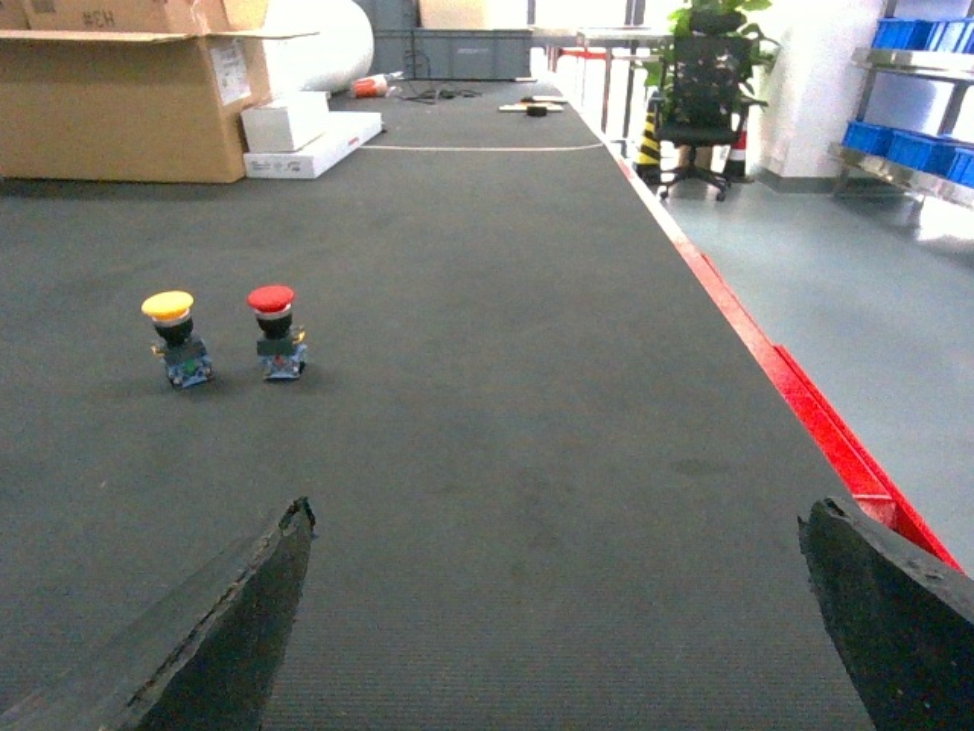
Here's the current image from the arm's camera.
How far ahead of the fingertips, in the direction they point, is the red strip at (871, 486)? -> Only counting the approach direction, the red strip at (871, 486) is forward of the fingertip plane by 266 mm.
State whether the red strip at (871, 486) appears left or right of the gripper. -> To center on the red strip at (871, 486), the arm must translate right.
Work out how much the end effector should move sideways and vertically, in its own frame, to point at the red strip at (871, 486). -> In the end effector's frame, pointing the fingers straight at the red strip at (871, 486) calls for a shift of 255 mm right and 214 mm down.
